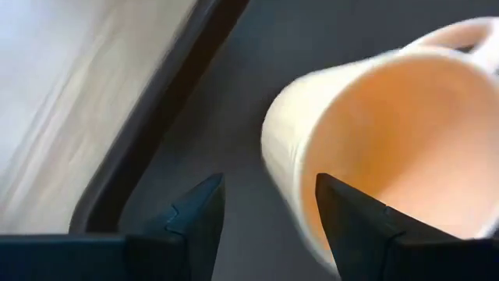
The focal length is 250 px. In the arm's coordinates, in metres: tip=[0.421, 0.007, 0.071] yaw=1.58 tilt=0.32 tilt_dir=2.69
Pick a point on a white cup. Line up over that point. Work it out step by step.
White cup: pixel (415, 154)
Spot straight below the gripper: (274, 186)
Error right in the image: about 0.074 m
Error up in the image: about 0.011 m
Image right, in the arm's axes = (cos(yaw), sin(yaw)) = (cos(1.58), sin(1.58)) = (-0.009, 1.000)
Image up, in the arm's axes = (-sin(yaw), cos(yaw)) = (-1.000, -0.009)
Move = error right * image right + error up * image up = 0.074 * (-0.009, 1.000) + 0.011 * (-1.000, -0.009) = (-0.012, 0.074) m
Goal = tip + move = (0.421, 0.007) + (-0.012, 0.074) = (0.409, 0.081) m
Length of the move = sqrt((-0.012)^2 + 0.074^2) = 0.075 m
Lined up before moving (within 0.02 m)? 0.075 >= 0.02, so no
